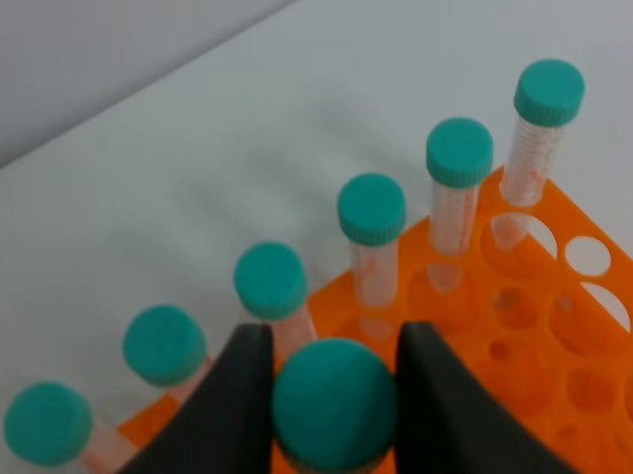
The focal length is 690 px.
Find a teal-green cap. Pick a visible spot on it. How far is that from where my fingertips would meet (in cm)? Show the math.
Where the fingertips would meet: pixel (337, 373), depth ≈ 12.4 cm
Teal-green cap: pixel (333, 405), depth ≈ 10.7 cm
Forward = object depth - fingertip depth = 10.7 - 12.4 = -1.7 cm
Right of the fingertips ≈ -0.1 cm
Down from the fingertips ≈ 0.1 cm
Straight-line distance = √(forward² + right² + down²) = √((-1.7)² + (-0.1)² + 0.1²) = 1.7 cm
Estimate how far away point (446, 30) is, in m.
0.398
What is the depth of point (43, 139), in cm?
38.7
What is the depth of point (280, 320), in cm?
19.4
